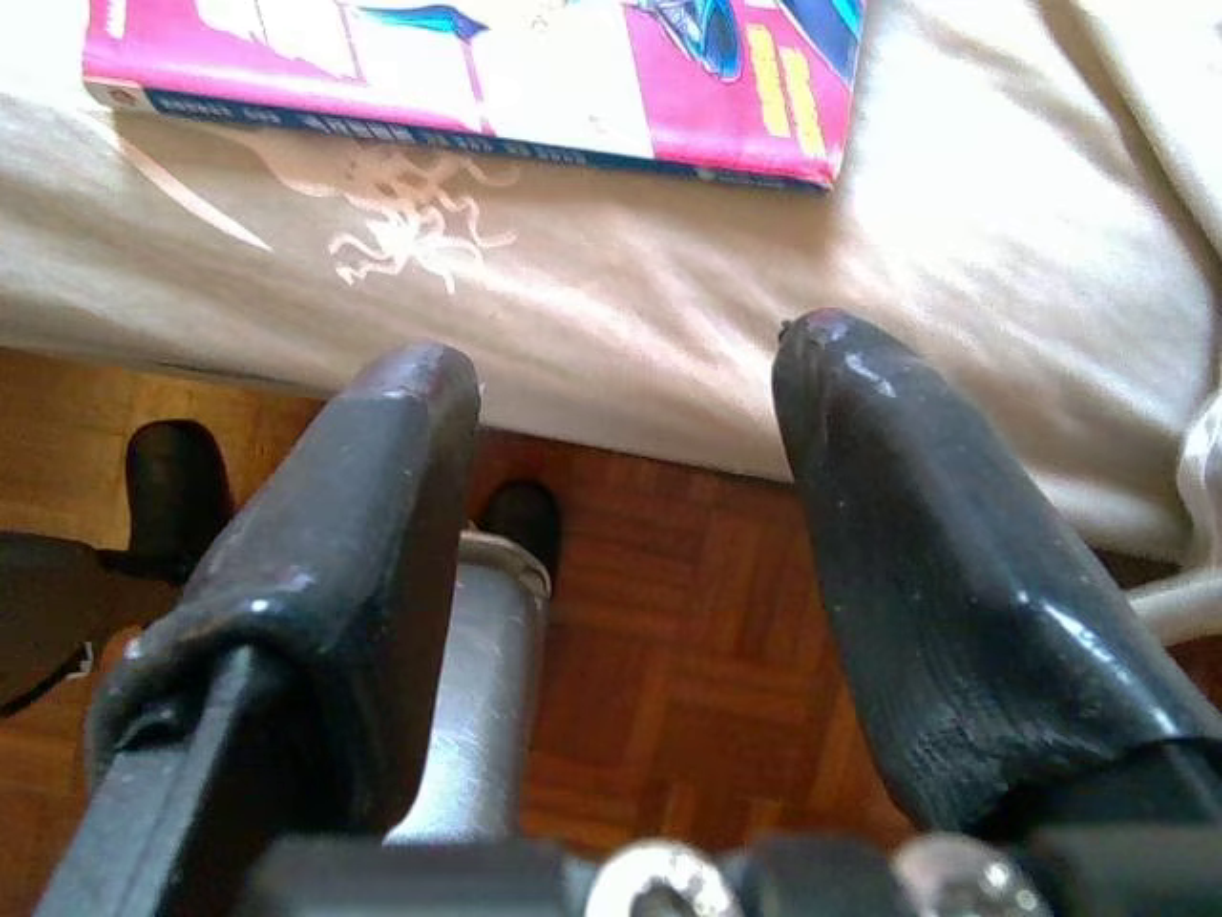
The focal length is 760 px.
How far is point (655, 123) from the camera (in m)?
0.218
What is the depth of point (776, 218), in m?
0.225
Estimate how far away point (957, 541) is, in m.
0.059
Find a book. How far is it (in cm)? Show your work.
Pixel: (722, 90)
Edge pixels: (90, 93), (850, 93)
Size in pixels = 850 - 90 = 760 px
Actual size: about 21.9 cm
Depth = focal length * actual size / size in pixels = 760 * 21.9 / 760 = 21.9 cm
